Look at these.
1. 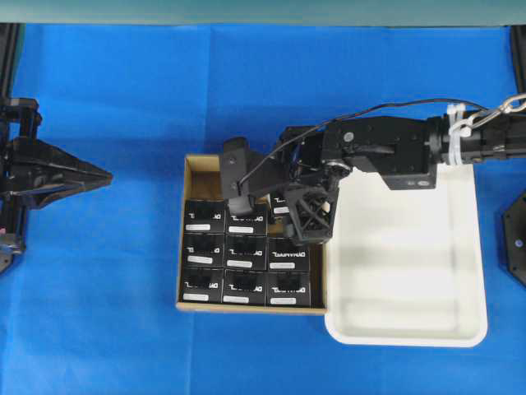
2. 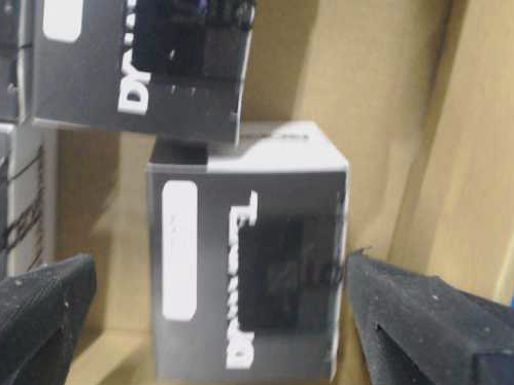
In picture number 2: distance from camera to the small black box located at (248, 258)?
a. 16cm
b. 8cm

a

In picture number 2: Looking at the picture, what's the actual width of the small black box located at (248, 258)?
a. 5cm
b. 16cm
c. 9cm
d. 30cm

a

